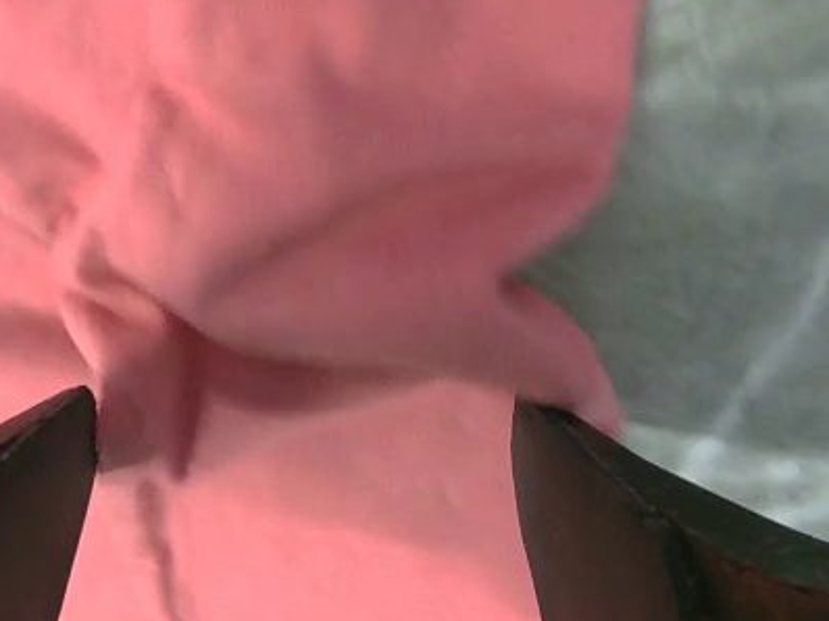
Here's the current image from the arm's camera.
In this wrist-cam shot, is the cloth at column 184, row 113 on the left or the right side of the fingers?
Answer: Easy: left.
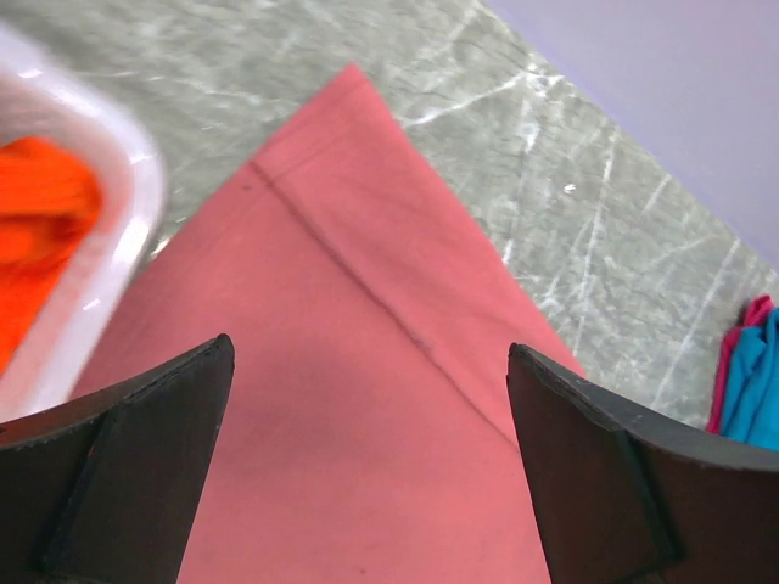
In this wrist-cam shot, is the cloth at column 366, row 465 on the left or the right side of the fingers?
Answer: Easy: left.
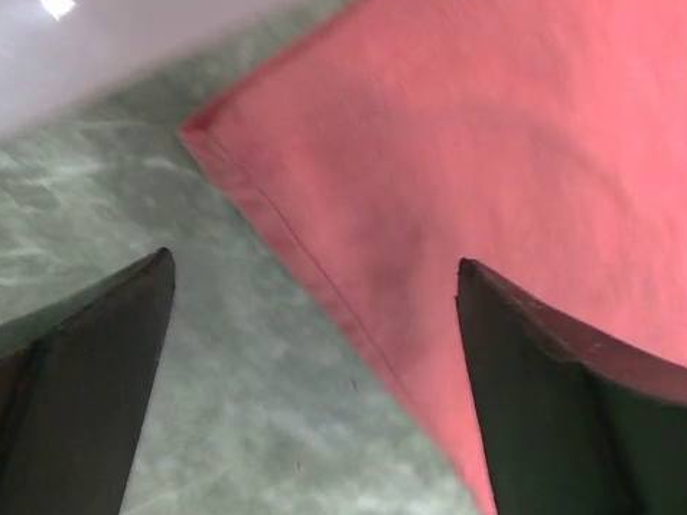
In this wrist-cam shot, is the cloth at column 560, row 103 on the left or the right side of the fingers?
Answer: Easy: right.
